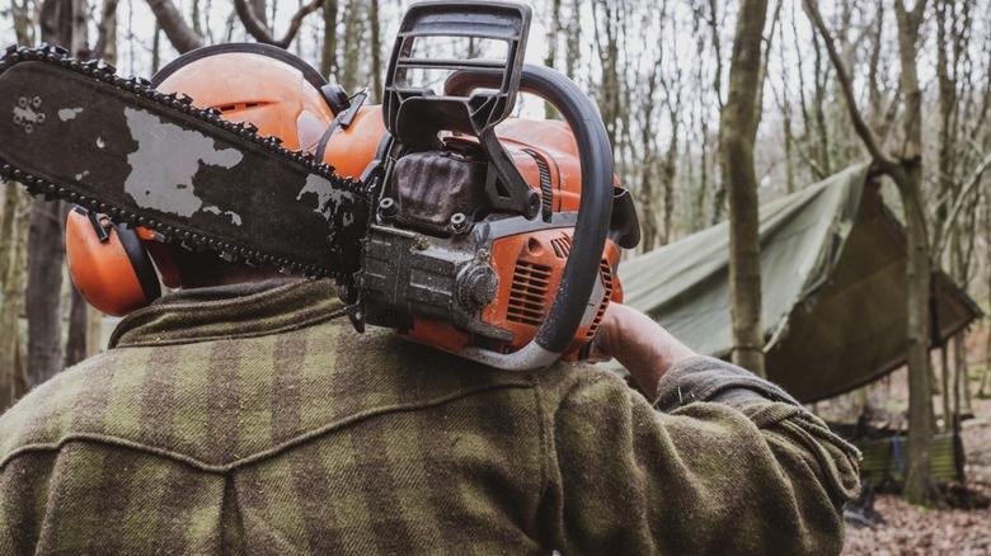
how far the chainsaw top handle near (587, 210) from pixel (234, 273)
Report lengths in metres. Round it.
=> Straight line: 0.3 meters.
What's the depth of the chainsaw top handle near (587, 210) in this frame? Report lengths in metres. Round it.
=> Around 1.2 meters.
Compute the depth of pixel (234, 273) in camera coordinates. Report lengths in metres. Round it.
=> Its depth is about 1.3 meters.
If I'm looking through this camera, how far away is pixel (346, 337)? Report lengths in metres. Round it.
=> Roughly 1.2 meters.
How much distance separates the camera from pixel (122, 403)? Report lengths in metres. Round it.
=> Estimated at 1.2 meters.
